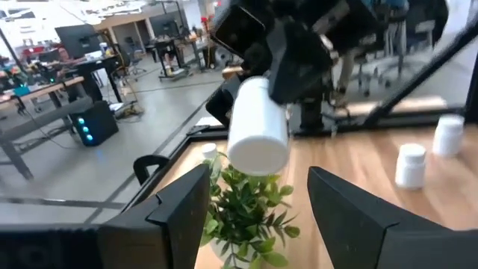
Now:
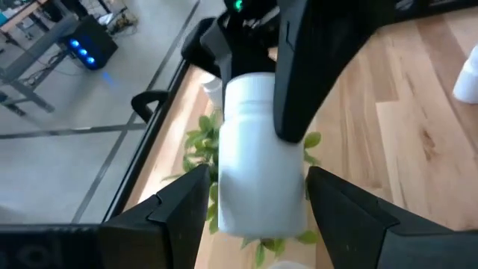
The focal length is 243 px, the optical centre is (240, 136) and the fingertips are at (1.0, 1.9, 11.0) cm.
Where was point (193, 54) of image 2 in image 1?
[214, 105]
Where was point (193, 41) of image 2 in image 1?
[217, 93]
